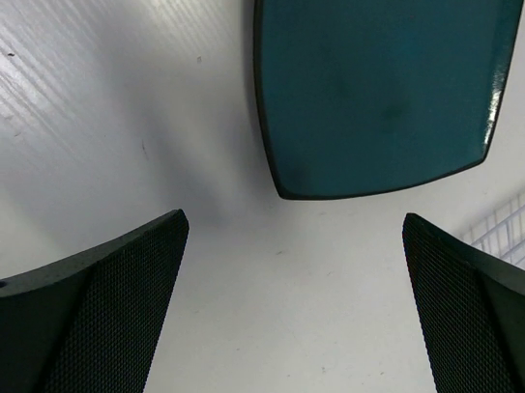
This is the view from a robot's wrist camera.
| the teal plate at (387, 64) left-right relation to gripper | right |
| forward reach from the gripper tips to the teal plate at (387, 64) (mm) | 116 |
